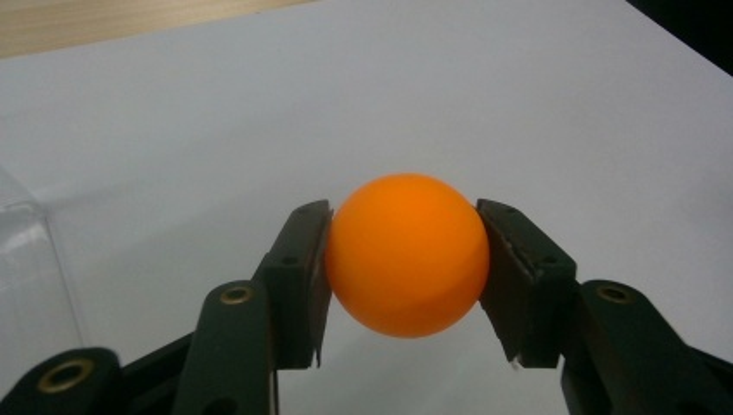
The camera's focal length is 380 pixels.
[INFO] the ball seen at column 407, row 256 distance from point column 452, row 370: 5.4 inches
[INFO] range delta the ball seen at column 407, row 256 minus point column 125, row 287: -4.1 inches
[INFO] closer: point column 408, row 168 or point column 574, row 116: Point column 408, row 168
